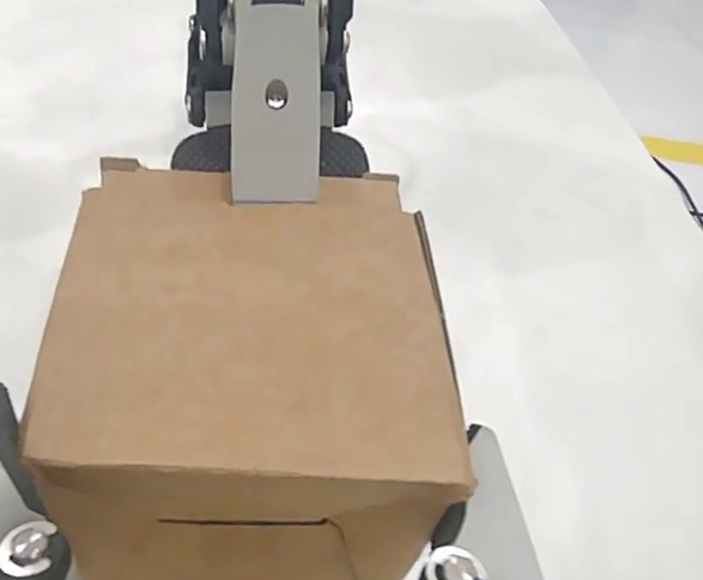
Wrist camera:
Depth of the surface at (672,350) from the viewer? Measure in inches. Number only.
11.0
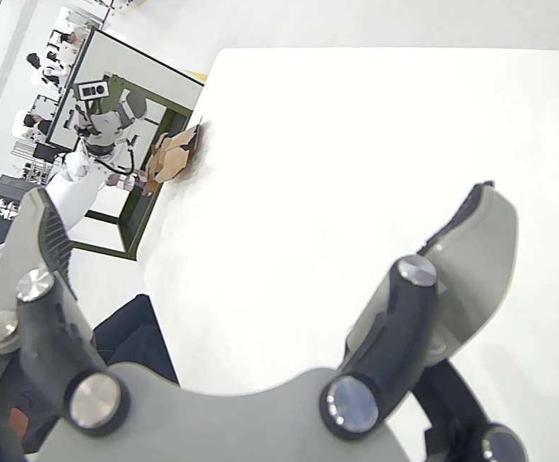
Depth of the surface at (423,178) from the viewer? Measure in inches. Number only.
13.4
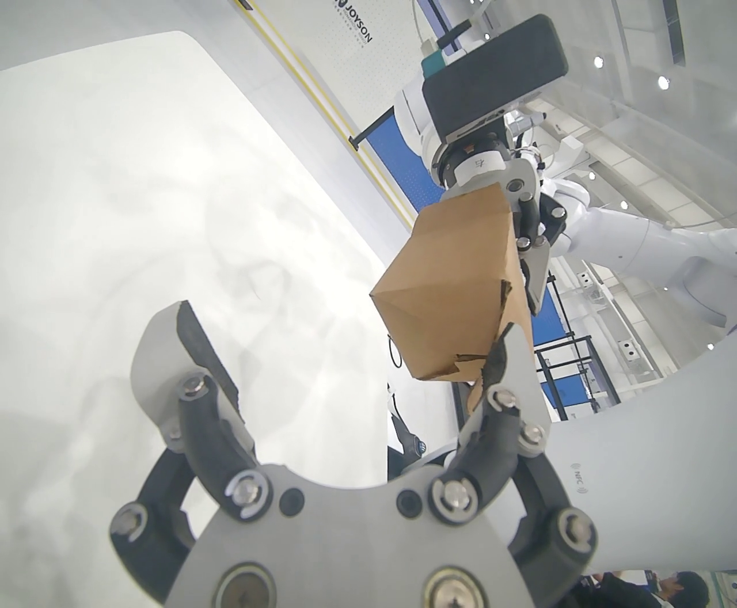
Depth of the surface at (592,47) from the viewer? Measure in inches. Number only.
153.8
